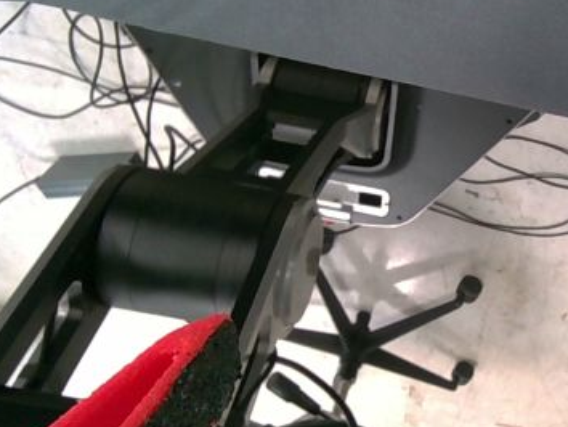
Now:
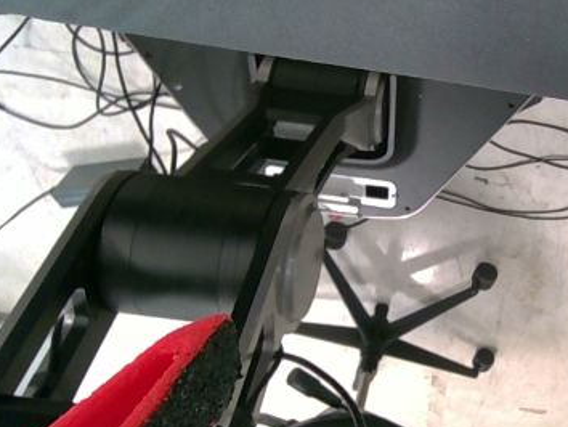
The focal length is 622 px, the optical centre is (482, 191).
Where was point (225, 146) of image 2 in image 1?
[226, 146]
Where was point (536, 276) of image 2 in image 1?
[521, 292]
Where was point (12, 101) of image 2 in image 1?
[2, 88]
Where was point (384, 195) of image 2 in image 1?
[377, 202]
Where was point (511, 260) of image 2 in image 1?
[496, 275]
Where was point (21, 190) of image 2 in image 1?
[5, 177]
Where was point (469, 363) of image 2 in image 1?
[448, 376]
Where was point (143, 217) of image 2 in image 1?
[144, 213]
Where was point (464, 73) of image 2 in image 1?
[500, 91]
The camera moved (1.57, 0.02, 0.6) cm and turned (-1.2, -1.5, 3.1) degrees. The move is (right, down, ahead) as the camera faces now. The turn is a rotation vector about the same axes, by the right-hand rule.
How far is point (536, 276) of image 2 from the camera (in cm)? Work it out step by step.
Match in image 1: (521, 292)
Lens distortion: small
Without the rotation = (521, 292) rotated by (1.2, 1.5, -3.1) degrees = (542, 276)
Disparity in x = 542 - 536 = 6 px, too small to triangulate
Depth by eye: about 167.9 cm
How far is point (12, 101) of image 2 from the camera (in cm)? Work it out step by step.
Match in image 1: (2, 88)
Lens distortion: too large to triangulate
Depth by eye: about 136.6 cm
